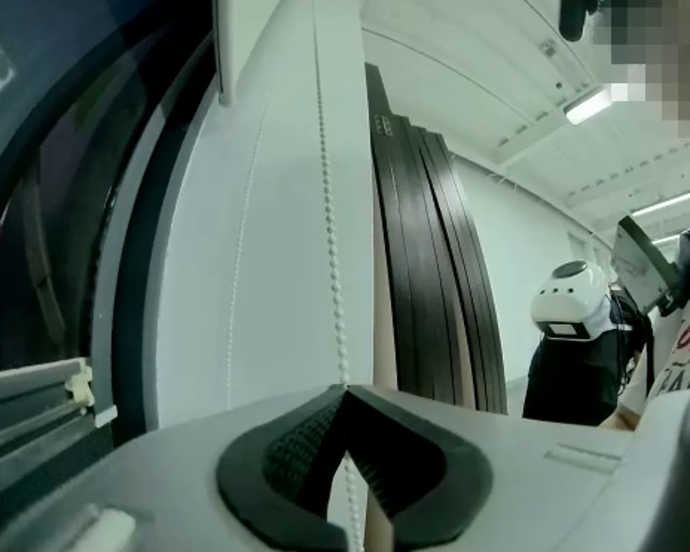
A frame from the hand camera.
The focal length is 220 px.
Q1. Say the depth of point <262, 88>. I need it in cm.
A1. ~27.5 cm

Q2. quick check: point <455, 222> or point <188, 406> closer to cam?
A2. point <188, 406>

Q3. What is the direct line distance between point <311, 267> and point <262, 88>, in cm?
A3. ~29.3 cm

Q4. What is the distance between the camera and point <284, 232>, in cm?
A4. ~24.8 cm

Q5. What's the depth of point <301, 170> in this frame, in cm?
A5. ~26.9 cm

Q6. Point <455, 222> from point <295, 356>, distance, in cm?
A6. ~55.3 cm

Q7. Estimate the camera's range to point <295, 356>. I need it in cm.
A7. ~22.6 cm

